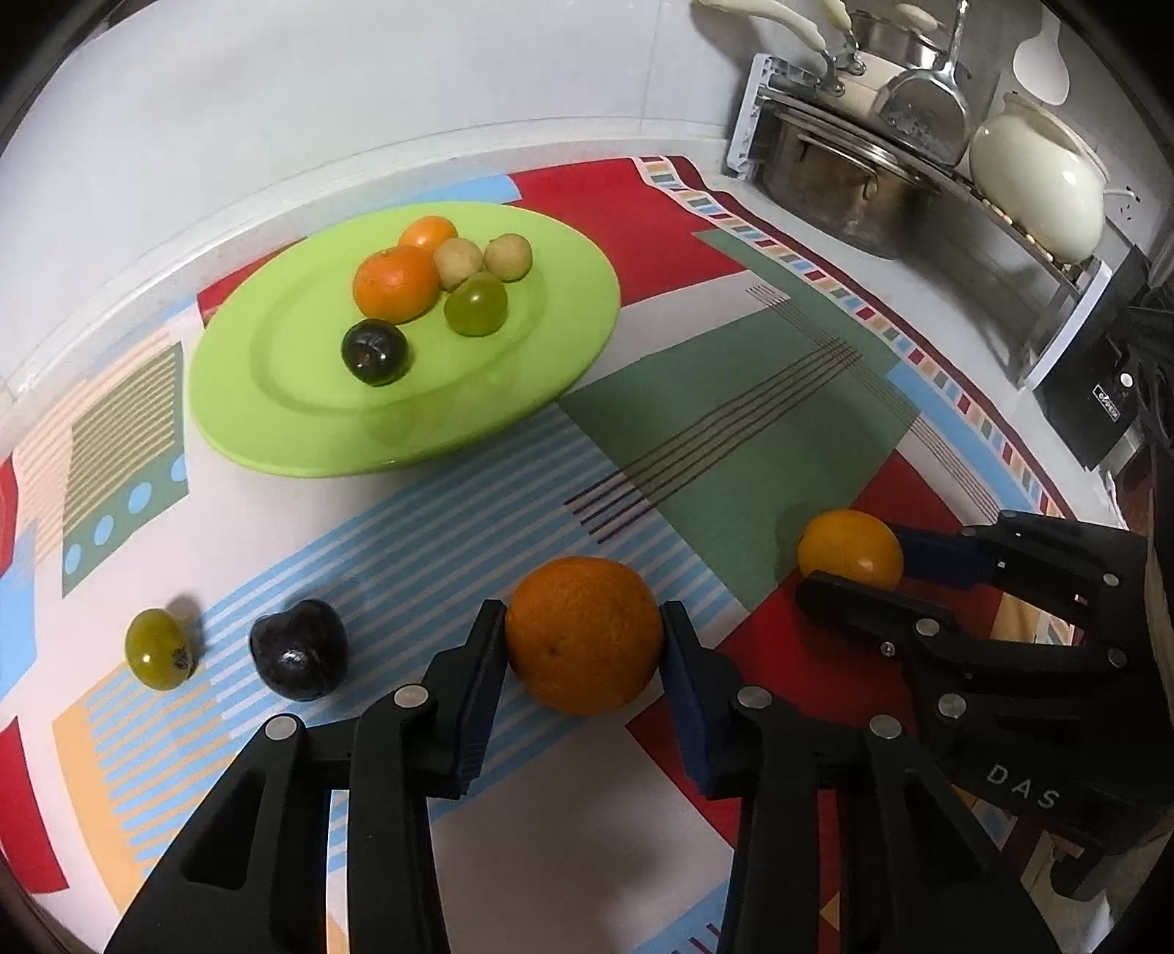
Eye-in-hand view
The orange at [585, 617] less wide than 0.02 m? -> No
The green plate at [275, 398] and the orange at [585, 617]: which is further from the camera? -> green plate
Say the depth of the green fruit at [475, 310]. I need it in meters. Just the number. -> 0.173
